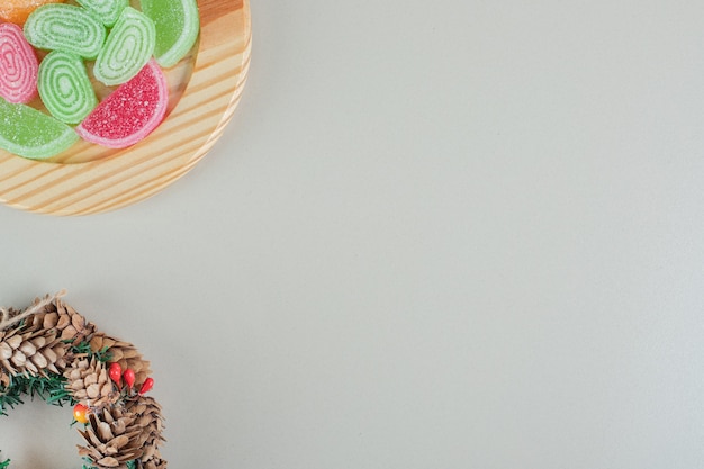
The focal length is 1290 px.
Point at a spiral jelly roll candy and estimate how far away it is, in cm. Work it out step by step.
Position in the image: (126, 48)
Endpoints: (105, 83), (144, 15)
Size in pixels = √((144 - 105)² + (83 - 15)²) = 78 px
Real size ≈ 3.4 cm
Depth = focal length · real size / size in pixels = 1290 · 3.4 / 78 = 56.2 cm
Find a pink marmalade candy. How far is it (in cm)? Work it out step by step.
Position in the image: (128, 110)
Endpoints: (91, 142), (165, 79)
Size in pixels = √((165 - 91)² + (142 - 79)²) = 97 px
Real size ≈ 4.3 cm
Depth = focal length · real size / size in pixels = 1290 · 4.3 / 97 = 57.2 cm
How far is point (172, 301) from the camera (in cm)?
61.0
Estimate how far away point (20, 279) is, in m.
0.603
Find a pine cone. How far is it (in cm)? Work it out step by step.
Position in the image: (60, 321)
Endpoints: (34, 313), (92, 331)
Size in pixels = √((92 - 34)² + (331 - 313)²) = 61 px
Real size ≈ 2.8 cm
Depth = focal length · real size / size in pixels = 1290 · 2.8 / 61 = 59.2 cm
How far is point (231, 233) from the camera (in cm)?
60.7
